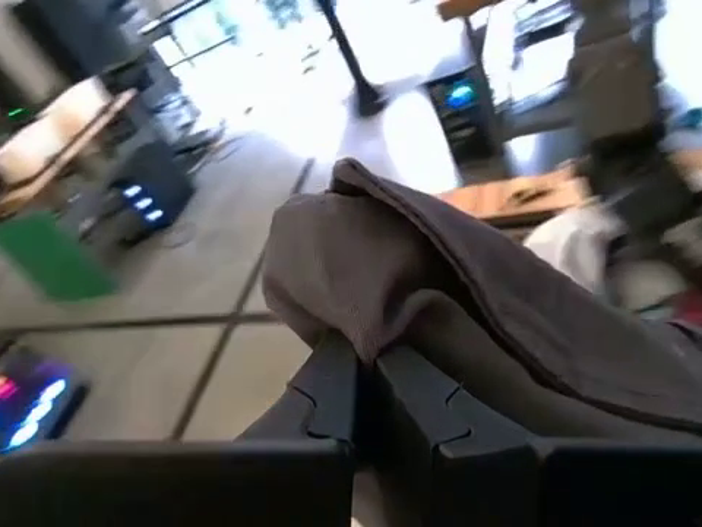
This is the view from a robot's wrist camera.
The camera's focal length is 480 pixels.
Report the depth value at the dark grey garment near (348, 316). 9.9 centimetres from the camera.
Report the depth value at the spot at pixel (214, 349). 220.4 centimetres from the camera.
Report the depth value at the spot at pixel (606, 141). 44.4 centimetres from the camera.
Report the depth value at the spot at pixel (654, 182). 42.9 centimetres from the camera.
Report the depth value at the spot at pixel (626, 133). 42.8 centimetres from the camera.
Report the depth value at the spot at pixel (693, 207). 43.0 centimetres from the camera.
